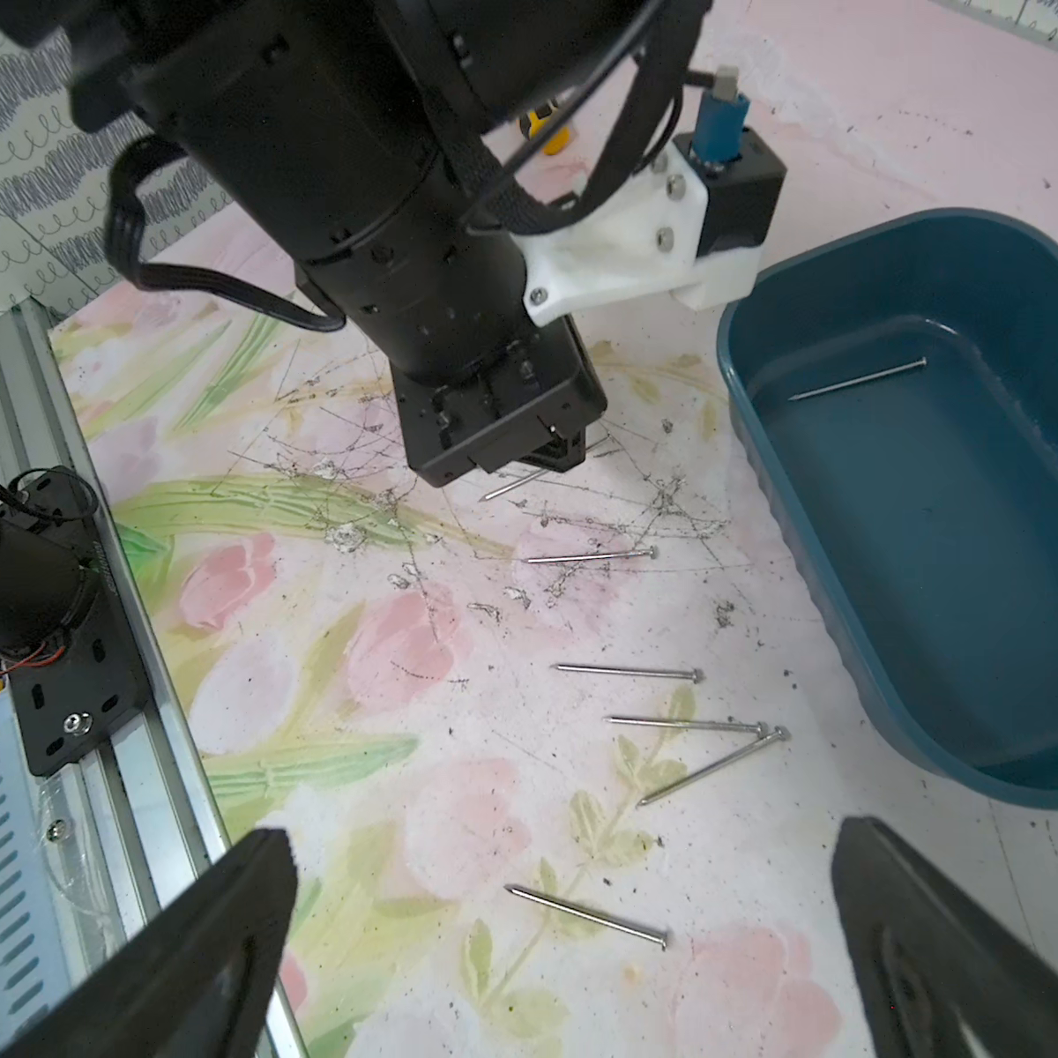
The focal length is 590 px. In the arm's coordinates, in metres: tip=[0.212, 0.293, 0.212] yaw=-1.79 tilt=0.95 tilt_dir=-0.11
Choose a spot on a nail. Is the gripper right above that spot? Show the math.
Nail: pixel (614, 923)
Spot straight below the gripper: (626, 851)
Gap right in the image ≈ -0.006 m
Gap up in the image ≈ -0.026 m
Image right, in the arm's axes = (cos(yaw), sin(yaw)) = (cos(-1.79), sin(-1.79)) = (-0.217, -0.976)
Image up, in the arm's axes = (-sin(yaw), cos(yaw)) = (0.976, -0.217)
Move = gap right × image right + gap up × image up = -0.006 × (-0.217, -0.976) + (-0.026) × (0.976, -0.217) = (-0.024, 0.011) m
Target = tip + move = (0.212, 0.293) + (-0.024, 0.011) = (0.188, 0.304) m
Length of the move = √((-0.024)² + 0.011²) = 0.026 m
Lined up (within 0.02 m)? 0.026 ≥ 0.02, so no
